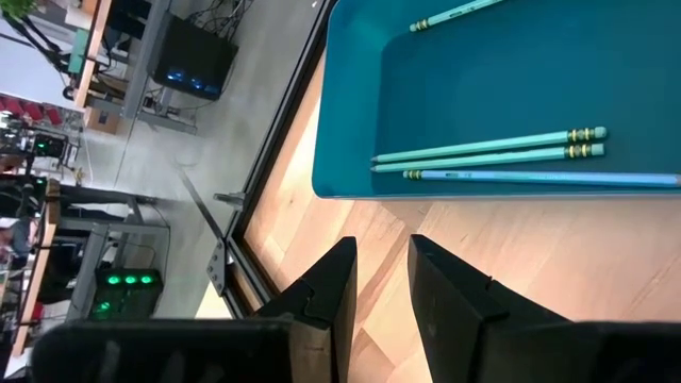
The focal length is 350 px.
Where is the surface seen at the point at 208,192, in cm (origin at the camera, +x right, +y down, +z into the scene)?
(-104.3, -2.2, 264.5)

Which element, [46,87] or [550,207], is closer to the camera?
[550,207]

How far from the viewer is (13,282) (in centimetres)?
256.3

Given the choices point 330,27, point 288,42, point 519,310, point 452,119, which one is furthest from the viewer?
point 288,42

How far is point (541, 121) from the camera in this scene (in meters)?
0.238

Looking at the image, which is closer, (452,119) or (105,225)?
(452,119)

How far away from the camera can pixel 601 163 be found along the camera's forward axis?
20.9 centimetres

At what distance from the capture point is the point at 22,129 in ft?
13.281

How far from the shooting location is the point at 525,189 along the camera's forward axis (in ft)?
0.779

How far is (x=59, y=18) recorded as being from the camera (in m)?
2.242

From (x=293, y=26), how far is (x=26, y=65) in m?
2.418

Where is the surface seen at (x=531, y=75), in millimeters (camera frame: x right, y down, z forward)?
(136, -87, 248)

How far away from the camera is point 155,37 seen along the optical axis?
97.03 inches

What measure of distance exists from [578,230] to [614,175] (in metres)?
0.039

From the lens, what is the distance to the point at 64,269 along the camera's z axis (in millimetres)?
2762

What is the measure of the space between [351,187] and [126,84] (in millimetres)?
3241

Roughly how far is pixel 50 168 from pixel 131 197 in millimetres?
1947

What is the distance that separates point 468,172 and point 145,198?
4032 mm

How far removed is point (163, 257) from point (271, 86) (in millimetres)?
1934

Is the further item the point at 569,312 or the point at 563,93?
the point at 563,93

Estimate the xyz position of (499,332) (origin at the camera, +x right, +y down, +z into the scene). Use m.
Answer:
(0.024, 0.021, 0.053)

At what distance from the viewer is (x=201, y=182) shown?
2.771 m

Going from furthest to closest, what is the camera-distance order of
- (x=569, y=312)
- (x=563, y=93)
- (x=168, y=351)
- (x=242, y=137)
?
(x=242, y=137), (x=563, y=93), (x=569, y=312), (x=168, y=351)
